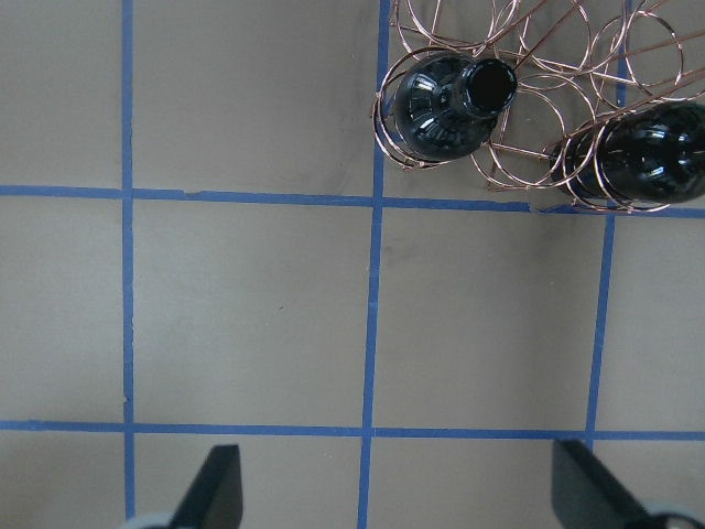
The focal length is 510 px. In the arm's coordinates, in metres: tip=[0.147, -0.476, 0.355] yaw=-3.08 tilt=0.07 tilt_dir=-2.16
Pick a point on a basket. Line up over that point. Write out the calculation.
Basket: at (517, 154)
Where the gripper would land: (353, 302)
Error right in the picture: about 0.165 m
Error up in the picture: about 0.143 m
Picture right, in the arm's axes = (cos(yaw), sin(yaw)) = (cos(-3.08), sin(-3.08)) = (-0.998, -0.062)
Picture up, in the arm's axes = (-sin(yaw), cos(yaw)) = (0.062, -0.998)
Move = error right * picture right + error up * picture up = 0.165 * (-0.998, -0.062) + 0.143 * (0.062, -0.998) = (-0.156, -0.153) m
Target = tip + move = (0.147, -0.476) + (-0.156, -0.153) = (-0.009, -0.629) m
Length of the move = sqrt((-0.156)^2 + (-0.153)^2) = 0.219 m
Lined up before the move (within 0.02 m)? 0.219 >= 0.02, so no
